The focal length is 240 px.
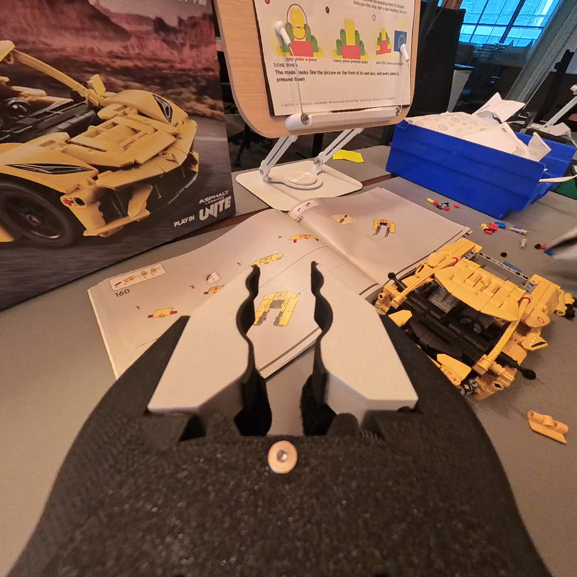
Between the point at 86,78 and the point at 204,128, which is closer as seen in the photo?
the point at 86,78

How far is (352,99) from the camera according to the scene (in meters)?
0.347

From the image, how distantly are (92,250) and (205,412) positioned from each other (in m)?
0.283

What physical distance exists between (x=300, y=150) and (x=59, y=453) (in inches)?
107.37

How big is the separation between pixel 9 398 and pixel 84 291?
0.110 m

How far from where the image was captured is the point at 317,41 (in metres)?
0.298

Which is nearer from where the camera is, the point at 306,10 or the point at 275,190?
the point at 306,10

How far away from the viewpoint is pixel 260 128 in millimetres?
295

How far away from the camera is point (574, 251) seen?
0.303 m

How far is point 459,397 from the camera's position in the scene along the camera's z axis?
6.5cm

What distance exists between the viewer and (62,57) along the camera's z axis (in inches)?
7.19

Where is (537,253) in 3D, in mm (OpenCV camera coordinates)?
(394, -55, 383)

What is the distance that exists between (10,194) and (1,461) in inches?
7.74

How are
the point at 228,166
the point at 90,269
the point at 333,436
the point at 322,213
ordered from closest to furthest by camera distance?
the point at 333,436 → the point at 90,269 → the point at 228,166 → the point at 322,213

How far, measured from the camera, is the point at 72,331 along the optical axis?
224mm

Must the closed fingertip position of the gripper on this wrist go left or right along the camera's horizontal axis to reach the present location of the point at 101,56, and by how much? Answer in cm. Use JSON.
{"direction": "left", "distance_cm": 15.2}

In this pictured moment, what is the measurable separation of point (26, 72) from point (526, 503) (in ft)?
1.518

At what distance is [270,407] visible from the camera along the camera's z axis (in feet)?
0.634

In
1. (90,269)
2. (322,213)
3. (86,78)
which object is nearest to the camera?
(86,78)

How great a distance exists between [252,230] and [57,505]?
0.983ft

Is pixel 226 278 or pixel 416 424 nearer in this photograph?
pixel 416 424

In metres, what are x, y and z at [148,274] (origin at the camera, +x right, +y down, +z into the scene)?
(-0.160, -0.016, 0.276)

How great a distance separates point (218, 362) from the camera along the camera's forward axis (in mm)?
75

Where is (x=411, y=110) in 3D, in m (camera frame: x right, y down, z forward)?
(0.597, -0.867, 1.177)

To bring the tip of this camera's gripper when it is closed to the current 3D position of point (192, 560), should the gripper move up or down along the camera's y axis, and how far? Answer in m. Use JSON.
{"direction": "down", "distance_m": 0.057}

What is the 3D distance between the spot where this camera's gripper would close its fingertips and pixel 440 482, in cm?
12.2

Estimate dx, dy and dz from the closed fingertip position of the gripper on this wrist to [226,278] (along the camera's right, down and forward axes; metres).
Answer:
(-0.073, 0.003, 0.129)
